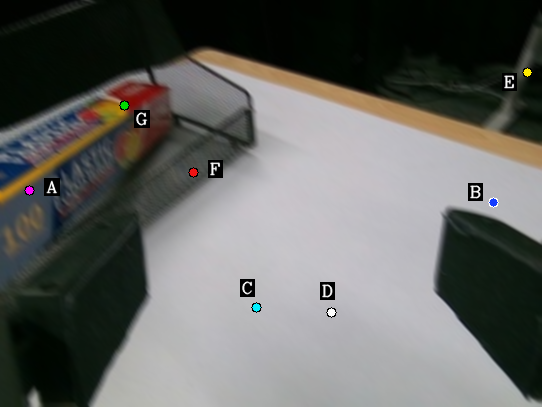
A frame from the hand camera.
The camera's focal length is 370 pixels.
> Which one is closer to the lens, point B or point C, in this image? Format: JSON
{"result": "point C"}
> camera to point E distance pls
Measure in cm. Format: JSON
{"result_cm": 146.5}
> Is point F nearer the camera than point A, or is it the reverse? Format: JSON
{"result": "point A"}
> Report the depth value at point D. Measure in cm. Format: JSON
{"result_cm": 27.7}
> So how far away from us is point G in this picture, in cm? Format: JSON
{"result_cm": 35.6}
